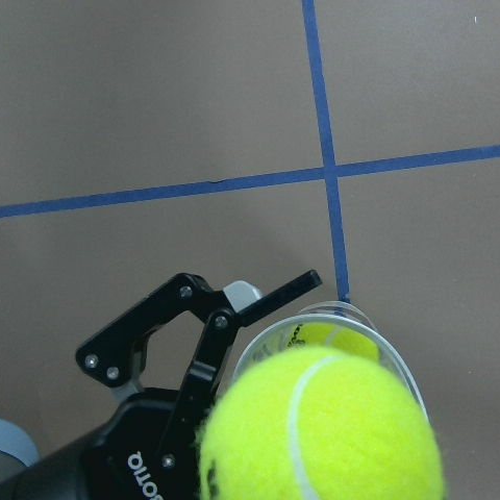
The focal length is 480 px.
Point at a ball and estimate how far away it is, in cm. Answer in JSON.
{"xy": [319, 424], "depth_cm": 12.8}
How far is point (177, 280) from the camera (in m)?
0.20
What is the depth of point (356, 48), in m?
0.40
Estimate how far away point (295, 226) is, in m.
0.40
